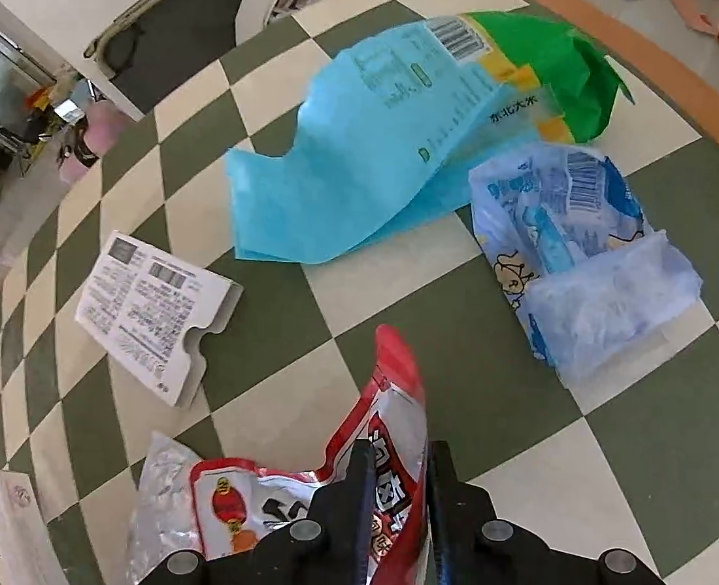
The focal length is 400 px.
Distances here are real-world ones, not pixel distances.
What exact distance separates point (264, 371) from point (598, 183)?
16.7 cm

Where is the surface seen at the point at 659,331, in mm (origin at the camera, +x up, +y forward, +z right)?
(-11, 125, 116)

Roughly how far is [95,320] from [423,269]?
21.5 cm

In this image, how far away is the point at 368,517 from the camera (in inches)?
3.17

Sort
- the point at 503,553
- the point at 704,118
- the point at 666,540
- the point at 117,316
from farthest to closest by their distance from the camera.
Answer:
the point at 117,316, the point at 704,118, the point at 666,540, the point at 503,553

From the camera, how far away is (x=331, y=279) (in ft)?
0.591

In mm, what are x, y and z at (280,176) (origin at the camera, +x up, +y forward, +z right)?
(56, 185, -38)

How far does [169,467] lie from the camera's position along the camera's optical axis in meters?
0.171

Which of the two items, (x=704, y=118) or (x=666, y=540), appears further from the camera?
(x=704, y=118)

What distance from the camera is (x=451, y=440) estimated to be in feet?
0.449

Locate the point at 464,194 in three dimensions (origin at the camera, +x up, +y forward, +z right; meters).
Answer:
(0.045, 0.171, 0.046)

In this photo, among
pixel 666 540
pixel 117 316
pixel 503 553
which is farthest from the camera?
pixel 117 316

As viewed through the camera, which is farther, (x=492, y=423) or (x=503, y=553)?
(x=492, y=423)

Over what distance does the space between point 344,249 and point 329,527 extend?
0.125 m

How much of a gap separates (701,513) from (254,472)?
0.182m

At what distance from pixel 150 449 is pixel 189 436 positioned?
31 millimetres

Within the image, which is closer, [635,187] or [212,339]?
[635,187]

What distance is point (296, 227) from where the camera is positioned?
0.180 meters

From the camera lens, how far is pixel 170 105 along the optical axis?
0.300 m

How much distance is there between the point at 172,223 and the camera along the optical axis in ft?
0.763

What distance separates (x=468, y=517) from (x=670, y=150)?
0.197m

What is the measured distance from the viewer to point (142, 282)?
21.8 cm

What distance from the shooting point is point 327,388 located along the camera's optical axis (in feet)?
0.531
